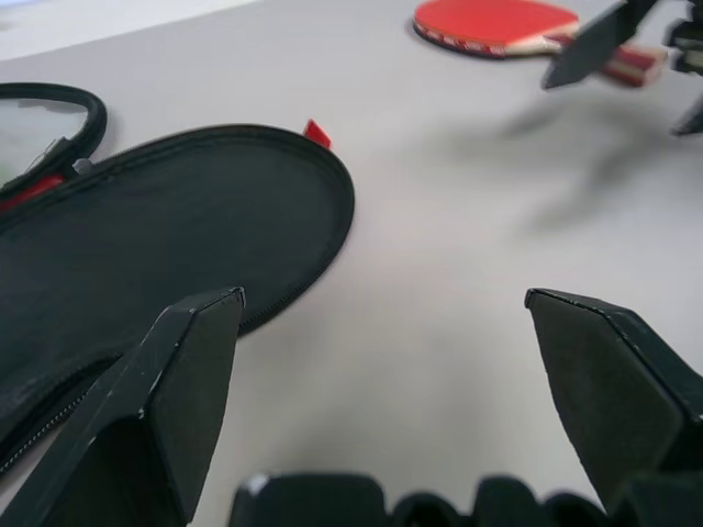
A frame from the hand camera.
1. Estimate, in the real 3D scene, the distance from the spot at pixel (208, 427) to the spot at pixel (644, 407). [inches] Leave out the unit.
2.8
2. In this picture, how far from the camera is the spot at pixel (569, 27)? [inches] Leave out the unit.
15.9
3. Need depth of the spot at pixel (358, 488) from the camera. [inches] Leave out the unit.
2.1
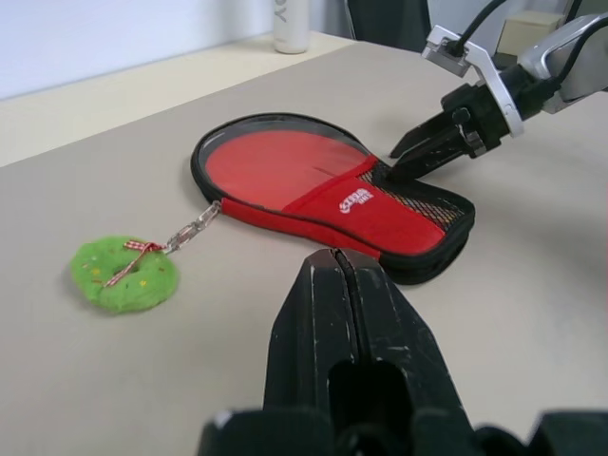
4. Estimate, in the real 3D scene, the distance from the spot at pixel (496, 272) to the spot at pixel (520, 319). [inches] Leave out the unit.
1.7
5. In this picture, how far from the camera is the spot at pixel (416, 186)? [inches] Leave out the unit.
13.3
6. Need depth of the spot at pixel (496, 272) from the camera. [inches] Leave out the unit.
11.0
